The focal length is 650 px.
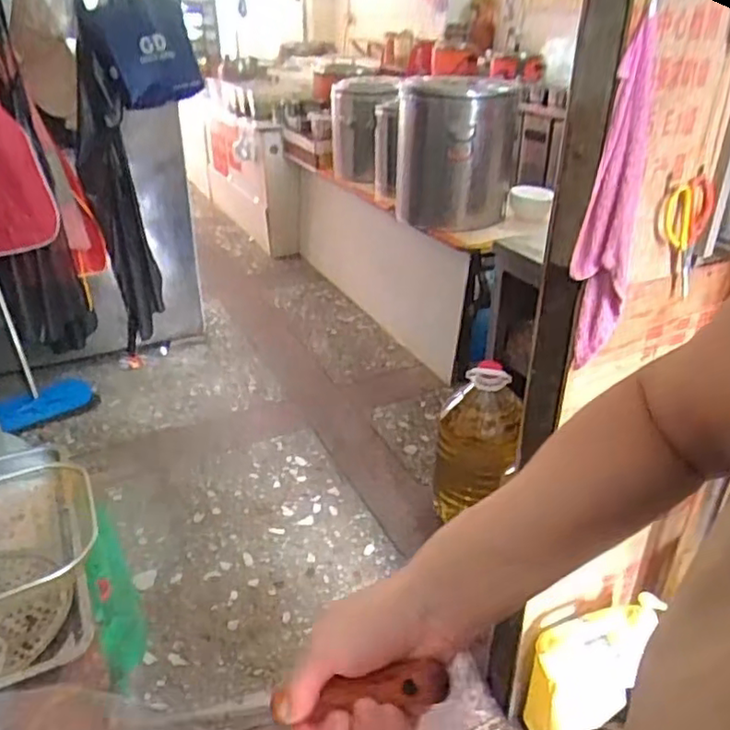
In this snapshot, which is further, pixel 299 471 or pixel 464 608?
pixel 299 471

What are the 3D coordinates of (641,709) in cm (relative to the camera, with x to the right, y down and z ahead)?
(11.1, 13.8, 26.1)

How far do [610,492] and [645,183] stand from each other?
625mm

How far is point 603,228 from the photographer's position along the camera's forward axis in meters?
0.85

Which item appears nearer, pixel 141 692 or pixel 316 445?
pixel 141 692

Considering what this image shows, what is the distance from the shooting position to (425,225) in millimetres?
2568

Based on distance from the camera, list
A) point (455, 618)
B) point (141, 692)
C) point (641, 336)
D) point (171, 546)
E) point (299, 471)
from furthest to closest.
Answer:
point (299, 471)
point (171, 546)
point (141, 692)
point (641, 336)
point (455, 618)

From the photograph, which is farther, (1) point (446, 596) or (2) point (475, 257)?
(2) point (475, 257)

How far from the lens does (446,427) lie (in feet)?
6.14

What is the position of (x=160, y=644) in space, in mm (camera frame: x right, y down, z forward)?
(-502, 688, 1598)

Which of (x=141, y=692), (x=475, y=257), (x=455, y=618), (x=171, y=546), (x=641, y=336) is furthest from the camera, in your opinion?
(x=475, y=257)

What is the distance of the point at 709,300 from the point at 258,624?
129.0 cm

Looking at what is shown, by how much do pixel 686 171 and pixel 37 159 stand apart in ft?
7.72

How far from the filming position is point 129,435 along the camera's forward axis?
2.45m

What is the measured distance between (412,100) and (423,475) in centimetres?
131.9

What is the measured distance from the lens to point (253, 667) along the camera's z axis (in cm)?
157.5

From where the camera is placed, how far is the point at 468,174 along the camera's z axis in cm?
235.6

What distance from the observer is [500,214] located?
8.297ft

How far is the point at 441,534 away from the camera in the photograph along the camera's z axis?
1.231ft

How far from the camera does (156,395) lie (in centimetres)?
268.6

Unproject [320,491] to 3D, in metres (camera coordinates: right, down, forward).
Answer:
(-0.145, 0.411, 2.103)

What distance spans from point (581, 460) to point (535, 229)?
7.240ft

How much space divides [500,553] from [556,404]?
69.2 centimetres
